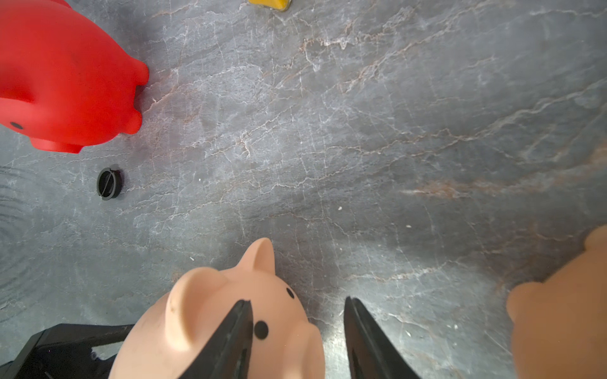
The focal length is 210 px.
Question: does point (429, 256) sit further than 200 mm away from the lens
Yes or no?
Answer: No

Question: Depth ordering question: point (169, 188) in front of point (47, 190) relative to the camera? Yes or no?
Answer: Yes

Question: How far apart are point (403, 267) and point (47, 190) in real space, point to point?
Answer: Approx. 458 mm

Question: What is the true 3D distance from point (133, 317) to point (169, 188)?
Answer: Approx. 139 mm

